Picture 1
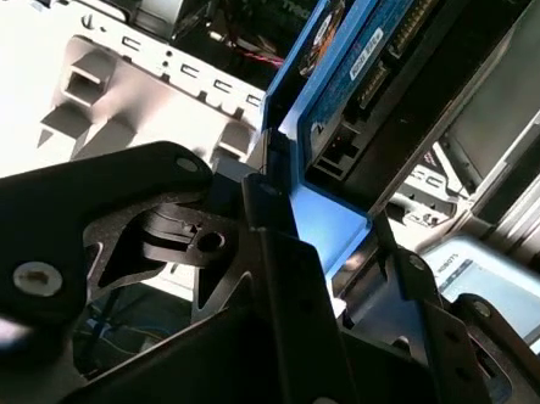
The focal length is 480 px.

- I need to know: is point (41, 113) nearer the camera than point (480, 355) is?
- no
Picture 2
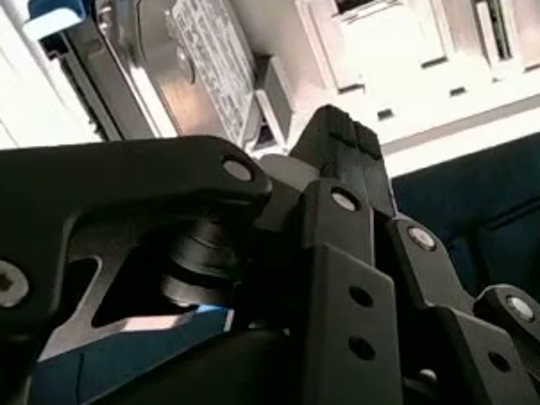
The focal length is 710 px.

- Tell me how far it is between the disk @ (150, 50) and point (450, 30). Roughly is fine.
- 17 centimetres
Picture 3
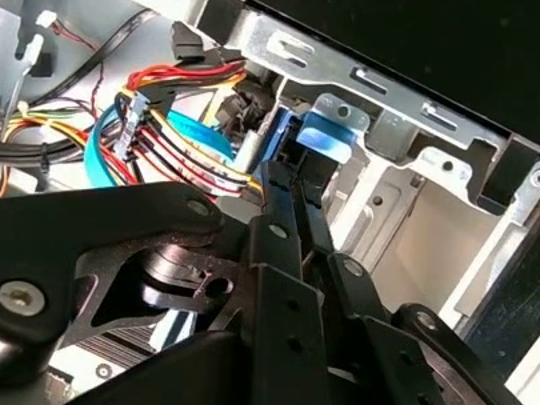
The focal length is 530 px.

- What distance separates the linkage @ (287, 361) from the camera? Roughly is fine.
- 8 centimetres
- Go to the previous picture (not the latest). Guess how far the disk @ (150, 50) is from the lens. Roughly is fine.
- 23 centimetres
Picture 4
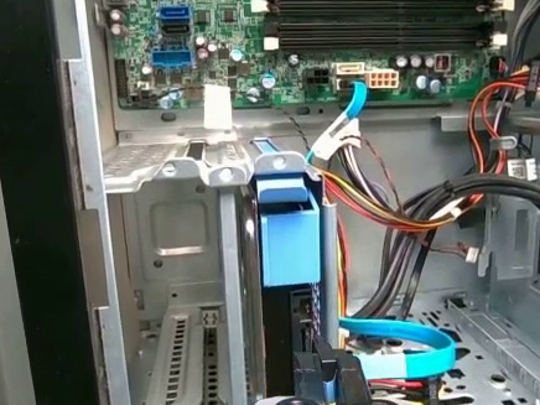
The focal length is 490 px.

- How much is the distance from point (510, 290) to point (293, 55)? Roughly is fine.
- 21 centimetres
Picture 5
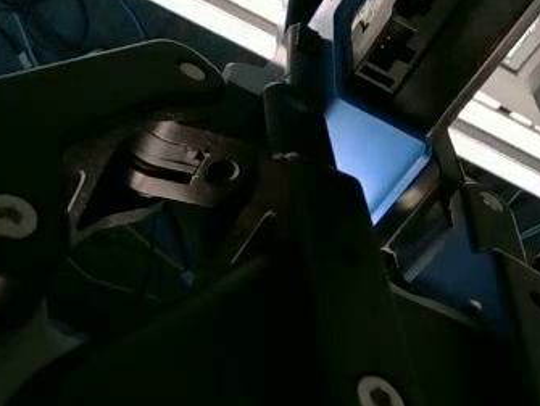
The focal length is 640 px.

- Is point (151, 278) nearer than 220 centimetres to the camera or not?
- yes
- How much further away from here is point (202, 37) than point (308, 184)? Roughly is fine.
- 117 centimetres
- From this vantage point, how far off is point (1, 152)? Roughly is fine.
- 8 centimetres
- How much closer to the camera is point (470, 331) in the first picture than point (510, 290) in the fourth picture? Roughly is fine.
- 21 centimetres
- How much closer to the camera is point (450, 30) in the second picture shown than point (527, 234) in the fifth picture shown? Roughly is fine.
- 107 centimetres
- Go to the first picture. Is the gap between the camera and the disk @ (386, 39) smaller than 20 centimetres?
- yes
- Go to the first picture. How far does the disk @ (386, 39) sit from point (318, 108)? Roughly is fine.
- 3 centimetres
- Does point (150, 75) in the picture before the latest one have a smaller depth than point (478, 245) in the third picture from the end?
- no
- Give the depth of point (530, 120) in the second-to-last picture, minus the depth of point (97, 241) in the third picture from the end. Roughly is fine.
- 20 centimetres
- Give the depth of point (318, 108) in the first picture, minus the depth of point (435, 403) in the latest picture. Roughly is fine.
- 7 centimetres
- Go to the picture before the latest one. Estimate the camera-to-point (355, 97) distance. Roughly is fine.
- 26 centimetres
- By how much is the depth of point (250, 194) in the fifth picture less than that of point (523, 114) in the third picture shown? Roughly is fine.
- 3 centimetres
